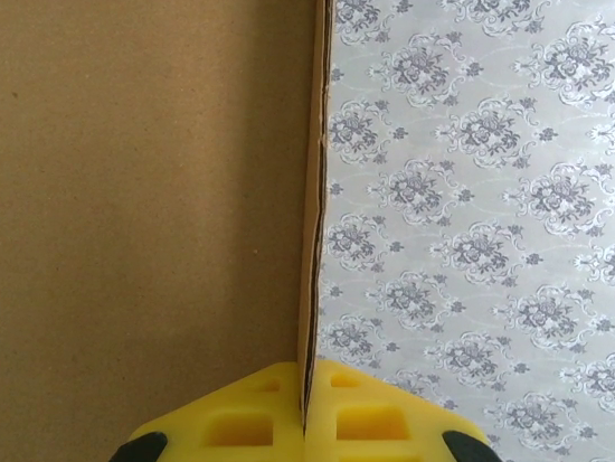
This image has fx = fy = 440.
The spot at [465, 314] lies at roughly 45 cm from the camera.
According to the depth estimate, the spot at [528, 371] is 45 cm from the camera.
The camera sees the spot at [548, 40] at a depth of 37 cm.
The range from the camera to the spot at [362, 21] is 41 cm.
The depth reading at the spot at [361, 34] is 42 cm.
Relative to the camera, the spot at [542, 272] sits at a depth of 42 cm.
